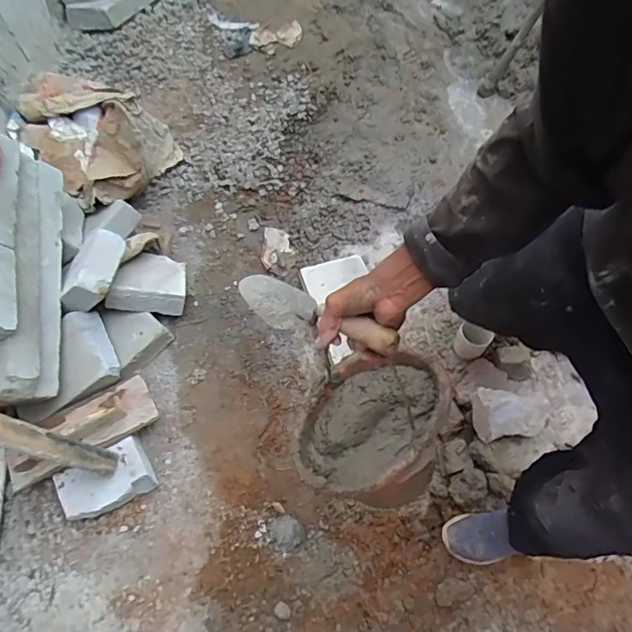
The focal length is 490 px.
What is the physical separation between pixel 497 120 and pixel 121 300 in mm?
1509

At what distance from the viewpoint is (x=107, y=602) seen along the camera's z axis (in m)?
1.080

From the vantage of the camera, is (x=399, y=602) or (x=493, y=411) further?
(x=493, y=411)

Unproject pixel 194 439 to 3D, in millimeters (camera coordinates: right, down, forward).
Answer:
(-308, 313, 1243)

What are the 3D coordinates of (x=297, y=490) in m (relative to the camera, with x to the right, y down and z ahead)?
(-0.047, 0.437, 1.234)

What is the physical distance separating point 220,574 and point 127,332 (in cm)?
63.4

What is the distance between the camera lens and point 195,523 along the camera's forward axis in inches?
45.32

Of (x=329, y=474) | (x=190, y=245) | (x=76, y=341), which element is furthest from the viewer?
(x=190, y=245)

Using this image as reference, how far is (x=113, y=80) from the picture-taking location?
6.211 ft

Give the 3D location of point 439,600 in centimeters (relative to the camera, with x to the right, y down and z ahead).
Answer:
(28.2, 64.8, 111.9)

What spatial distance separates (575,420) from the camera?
4.311 ft

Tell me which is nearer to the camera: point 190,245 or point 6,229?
point 6,229

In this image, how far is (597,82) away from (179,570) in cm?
118.3

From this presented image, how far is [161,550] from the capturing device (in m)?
1.125

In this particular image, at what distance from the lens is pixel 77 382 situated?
1208mm

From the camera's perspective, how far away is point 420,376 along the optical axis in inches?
35.45

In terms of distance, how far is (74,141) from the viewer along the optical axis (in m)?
1.495

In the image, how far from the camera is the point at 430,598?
3.672 feet

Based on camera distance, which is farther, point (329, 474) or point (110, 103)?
point (110, 103)

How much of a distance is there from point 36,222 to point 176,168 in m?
0.548

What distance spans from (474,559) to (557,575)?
0.191m

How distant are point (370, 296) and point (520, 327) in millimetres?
368

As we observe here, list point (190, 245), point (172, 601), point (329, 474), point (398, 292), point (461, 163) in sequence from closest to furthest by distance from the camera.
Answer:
point (398, 292)
point (329, 474)
point (172, 601)
point (190, 245)
point (461, 163)
